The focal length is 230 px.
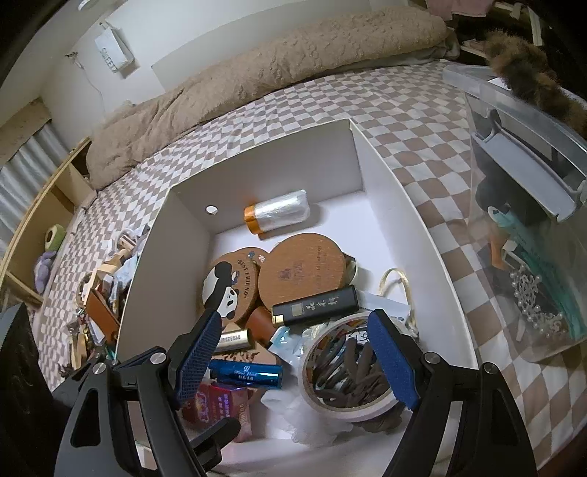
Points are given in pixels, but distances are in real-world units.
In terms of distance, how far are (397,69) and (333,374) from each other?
2.953 feet

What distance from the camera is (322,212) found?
29.9cm

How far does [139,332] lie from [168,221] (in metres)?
0.15

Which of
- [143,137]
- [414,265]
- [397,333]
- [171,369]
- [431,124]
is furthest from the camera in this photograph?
[143,137]

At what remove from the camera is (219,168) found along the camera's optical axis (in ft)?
0.88

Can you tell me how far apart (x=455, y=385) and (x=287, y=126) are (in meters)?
0.56

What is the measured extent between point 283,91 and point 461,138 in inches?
25.26

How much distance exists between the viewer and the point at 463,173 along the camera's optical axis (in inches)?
10.11

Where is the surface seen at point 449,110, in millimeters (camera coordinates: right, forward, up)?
(335, 339, 311)

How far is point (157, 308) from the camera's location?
207 mm

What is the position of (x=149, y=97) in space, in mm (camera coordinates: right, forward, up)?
(-778, 797, 817)

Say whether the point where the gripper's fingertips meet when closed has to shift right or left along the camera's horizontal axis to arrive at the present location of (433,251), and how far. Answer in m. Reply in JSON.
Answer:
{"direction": "right", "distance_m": 0.076}

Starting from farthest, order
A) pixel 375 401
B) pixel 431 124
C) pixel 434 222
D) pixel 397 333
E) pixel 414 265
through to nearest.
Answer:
pixel 431 124 > pixel 434 222 > pixel 414 265 > pixel 375 401 > pixel 397 333

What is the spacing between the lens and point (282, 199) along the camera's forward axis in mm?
283

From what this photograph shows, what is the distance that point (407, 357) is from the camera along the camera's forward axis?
0.07 meters

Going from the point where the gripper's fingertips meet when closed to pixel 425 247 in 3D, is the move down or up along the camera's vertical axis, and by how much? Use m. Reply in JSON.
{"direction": "up", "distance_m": 0.039}

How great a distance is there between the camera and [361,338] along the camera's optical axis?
0.16m

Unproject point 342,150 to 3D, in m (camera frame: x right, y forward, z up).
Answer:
(0.056, 0.253, 0.123)

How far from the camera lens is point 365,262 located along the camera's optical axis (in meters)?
0.24

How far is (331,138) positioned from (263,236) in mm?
159

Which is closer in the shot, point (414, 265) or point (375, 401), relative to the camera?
point (375, 401)

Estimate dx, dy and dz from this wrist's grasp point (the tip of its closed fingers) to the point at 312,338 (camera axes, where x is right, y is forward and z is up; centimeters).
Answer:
(1.2, 5.7, -3.9)

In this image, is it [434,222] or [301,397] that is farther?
[434,222]

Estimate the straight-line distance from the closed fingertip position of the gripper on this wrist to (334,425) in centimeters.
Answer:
9.6

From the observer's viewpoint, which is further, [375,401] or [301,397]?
[301,397]

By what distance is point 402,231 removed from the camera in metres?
0.17

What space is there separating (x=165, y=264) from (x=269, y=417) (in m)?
0.20
